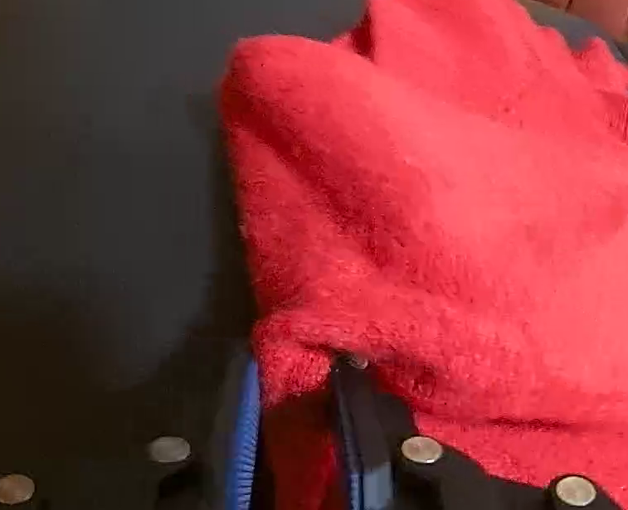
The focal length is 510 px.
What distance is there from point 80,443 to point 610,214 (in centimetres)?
19.2

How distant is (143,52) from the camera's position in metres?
0.222

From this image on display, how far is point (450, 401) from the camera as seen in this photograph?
4.83 inches

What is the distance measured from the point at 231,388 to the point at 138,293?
0.239ft

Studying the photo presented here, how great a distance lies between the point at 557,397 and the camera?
12.7 cm

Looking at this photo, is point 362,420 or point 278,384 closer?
point 362,420

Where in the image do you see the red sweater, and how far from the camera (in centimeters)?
[513, 234], 14.7 centimeters

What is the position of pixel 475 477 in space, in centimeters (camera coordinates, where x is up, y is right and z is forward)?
(-3.6, 2.6, 7.3)

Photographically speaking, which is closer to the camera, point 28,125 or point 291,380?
point 291,380

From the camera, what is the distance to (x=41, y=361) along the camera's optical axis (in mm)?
140

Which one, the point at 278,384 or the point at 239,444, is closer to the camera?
the point at 239,444

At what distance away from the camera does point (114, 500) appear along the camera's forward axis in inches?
2.62

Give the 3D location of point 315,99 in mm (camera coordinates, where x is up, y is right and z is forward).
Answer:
(45, 1, 145)

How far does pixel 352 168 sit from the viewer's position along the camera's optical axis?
139 mm

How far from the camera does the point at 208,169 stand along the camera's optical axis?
189 mm

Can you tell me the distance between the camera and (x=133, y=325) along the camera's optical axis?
152 mm

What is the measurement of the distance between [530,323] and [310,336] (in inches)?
2.47

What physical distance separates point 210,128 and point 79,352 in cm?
10.4
